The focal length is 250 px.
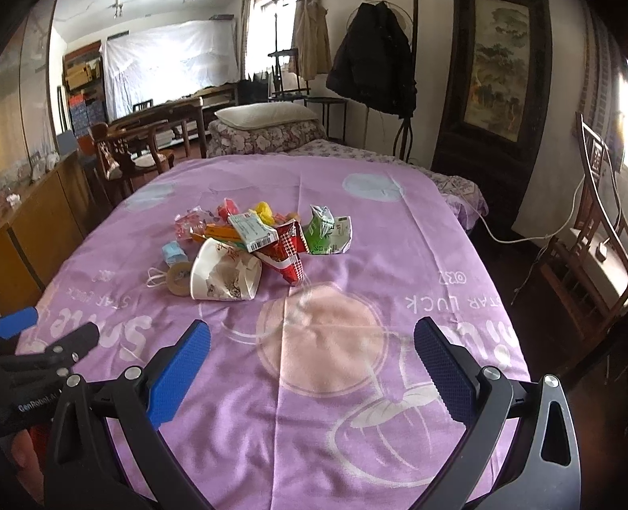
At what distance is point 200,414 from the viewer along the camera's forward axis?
195 mm

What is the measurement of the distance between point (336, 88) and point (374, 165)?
691mm

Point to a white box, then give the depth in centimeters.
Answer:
(252, 229), 33.1 centimeters

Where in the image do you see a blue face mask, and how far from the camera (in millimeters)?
(174, 253), 341 millimeters

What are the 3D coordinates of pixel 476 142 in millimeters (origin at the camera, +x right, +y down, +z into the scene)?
(862, -593, 994)

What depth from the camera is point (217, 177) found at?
0.623m

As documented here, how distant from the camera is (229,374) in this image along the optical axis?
9.28 inches

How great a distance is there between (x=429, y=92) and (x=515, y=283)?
1.223 m

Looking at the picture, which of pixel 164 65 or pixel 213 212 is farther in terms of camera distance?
pixel 164 65

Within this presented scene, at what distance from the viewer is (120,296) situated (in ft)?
0.990

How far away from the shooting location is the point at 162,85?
7.131ft

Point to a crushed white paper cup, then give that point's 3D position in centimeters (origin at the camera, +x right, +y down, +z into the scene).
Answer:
(226, 275), at (-11.6, 2.7, 31.3)

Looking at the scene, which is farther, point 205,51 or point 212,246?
point 205,51

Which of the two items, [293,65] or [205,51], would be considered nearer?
[293,65]

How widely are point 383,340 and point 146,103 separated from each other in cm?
322.4

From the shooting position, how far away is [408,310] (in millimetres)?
307

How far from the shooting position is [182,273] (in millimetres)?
341

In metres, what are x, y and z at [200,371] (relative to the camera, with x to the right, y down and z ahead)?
(-0.127, 0.131, 0.234)

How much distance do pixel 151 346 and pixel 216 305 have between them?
0.108 meters

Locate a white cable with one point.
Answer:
[532, 238]

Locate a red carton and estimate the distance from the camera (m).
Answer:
(290, 251), 0.292 m

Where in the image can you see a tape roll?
(178, 279)

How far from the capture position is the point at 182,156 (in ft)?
8.282
